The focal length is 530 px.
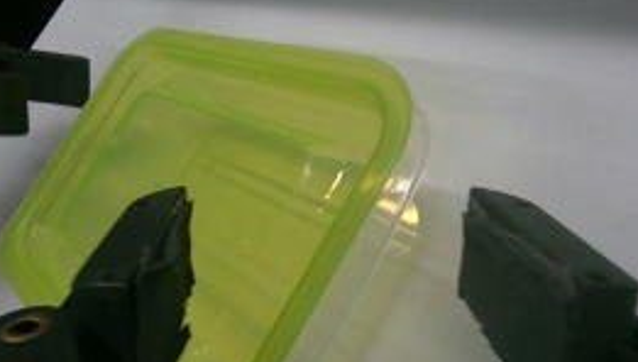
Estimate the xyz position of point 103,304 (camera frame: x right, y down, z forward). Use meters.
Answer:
(-0.029, 0.016, 0.068)

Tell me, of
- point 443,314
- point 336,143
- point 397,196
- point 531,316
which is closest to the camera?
point 531,316

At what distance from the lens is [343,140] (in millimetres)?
192

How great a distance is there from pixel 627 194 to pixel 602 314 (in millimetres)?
77

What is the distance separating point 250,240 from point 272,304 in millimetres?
28

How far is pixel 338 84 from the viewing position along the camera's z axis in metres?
0.141

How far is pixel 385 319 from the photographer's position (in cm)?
15.4

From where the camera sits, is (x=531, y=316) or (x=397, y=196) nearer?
(x=531, y=316)

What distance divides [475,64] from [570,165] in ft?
0.160

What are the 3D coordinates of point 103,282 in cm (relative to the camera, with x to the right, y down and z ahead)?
(-2.9, 1.4, 6.9)

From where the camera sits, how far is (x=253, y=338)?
17.6cm

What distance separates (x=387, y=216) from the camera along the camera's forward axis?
16.8cm

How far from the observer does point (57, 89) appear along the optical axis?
0.251m

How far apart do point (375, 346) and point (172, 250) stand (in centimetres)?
8.7

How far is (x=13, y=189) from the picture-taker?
0.332 m

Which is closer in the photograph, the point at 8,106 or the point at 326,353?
the point at 326,353

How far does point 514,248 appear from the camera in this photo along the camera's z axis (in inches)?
3.29

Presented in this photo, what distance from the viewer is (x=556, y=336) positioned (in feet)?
0.240

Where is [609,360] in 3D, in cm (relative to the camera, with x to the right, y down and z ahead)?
(3.8, 2.4, 7.2)

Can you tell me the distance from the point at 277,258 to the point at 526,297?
0.115 m

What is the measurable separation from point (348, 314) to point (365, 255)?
0.019 meters

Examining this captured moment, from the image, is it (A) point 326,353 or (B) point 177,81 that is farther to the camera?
(B) point 177,81

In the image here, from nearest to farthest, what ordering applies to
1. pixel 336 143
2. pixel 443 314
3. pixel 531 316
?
pixel 531 316 → pixel 443 314 → pixel 336 143
